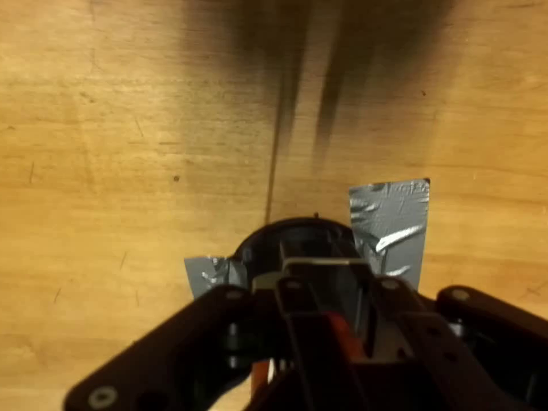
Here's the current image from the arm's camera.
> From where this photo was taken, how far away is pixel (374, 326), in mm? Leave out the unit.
129
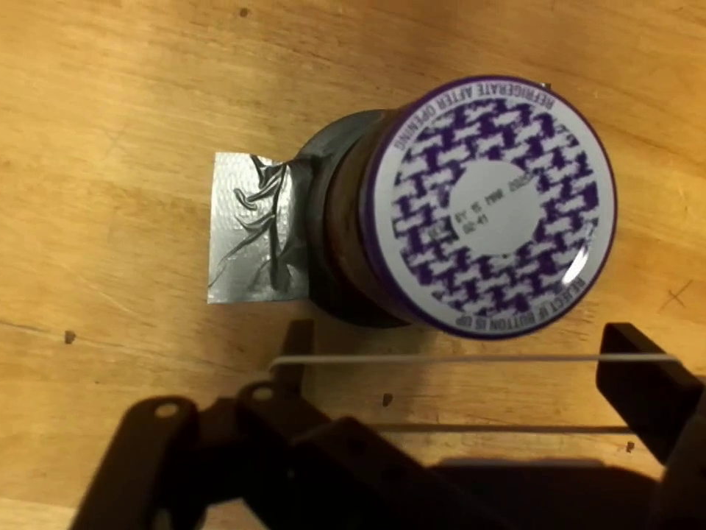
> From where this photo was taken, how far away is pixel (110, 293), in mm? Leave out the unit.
251
